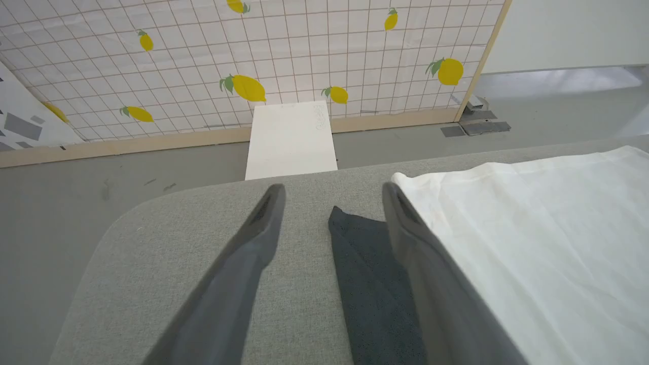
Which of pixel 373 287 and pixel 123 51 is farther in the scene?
pixel 123 51

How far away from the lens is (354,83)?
0.735 meters

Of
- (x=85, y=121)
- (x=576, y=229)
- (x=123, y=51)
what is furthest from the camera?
(x=85, y=121)

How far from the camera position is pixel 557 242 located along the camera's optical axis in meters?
0.235

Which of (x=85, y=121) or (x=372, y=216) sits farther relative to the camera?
(x=85, y=121)

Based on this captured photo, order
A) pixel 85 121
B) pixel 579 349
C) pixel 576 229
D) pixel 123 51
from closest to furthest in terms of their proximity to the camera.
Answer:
pixel 579 349 < pixel 576 229 < pixel 123 51 < pixel 85 121

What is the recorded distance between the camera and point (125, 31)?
0.559 metres

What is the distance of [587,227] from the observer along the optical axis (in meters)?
0.243

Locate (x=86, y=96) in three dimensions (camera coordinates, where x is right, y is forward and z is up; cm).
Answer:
(-66.4, 67.2, 21.7)

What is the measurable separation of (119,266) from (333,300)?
9.18 inches

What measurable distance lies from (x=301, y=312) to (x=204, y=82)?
0.674 metres

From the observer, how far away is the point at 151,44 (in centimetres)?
58.9

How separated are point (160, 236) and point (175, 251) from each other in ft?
0.109

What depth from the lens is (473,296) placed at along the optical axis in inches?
2.67

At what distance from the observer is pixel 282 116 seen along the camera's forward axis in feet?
2.396

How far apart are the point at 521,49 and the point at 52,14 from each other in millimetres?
1358

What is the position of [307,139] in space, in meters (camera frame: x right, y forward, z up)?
(-0.042, 0.663, 0.091)

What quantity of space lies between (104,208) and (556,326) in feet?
3.334

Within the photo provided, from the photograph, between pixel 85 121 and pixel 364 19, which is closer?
pixel 364 19

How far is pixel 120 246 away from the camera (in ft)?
0.914

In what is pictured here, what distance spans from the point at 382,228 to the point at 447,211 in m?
0.074

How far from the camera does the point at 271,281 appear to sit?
0.232 m

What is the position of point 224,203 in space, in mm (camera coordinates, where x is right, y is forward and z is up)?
(-120, 301, -36)
